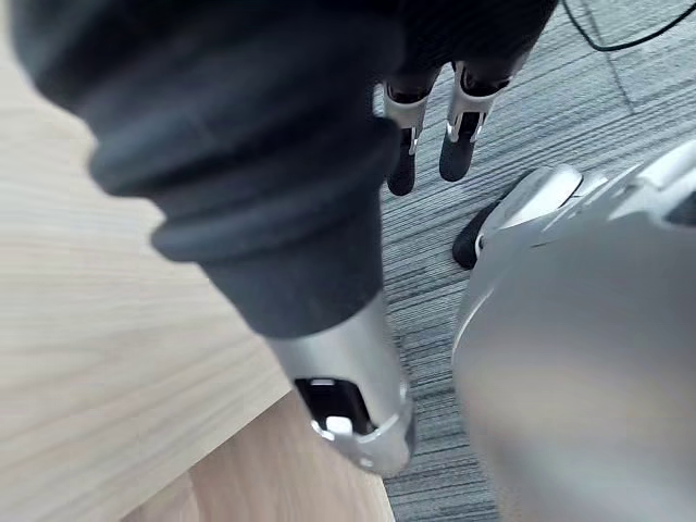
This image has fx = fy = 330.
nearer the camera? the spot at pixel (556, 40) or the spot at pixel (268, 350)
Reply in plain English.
The spot at pixel (268, 350), by the look of it.
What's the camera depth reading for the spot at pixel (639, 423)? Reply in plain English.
Depth: 9.1 cm.
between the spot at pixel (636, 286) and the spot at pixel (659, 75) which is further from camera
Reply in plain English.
The more distant is the spot at pixel (659, 75).
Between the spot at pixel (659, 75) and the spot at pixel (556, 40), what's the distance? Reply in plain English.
Looks like 16.2 cm.
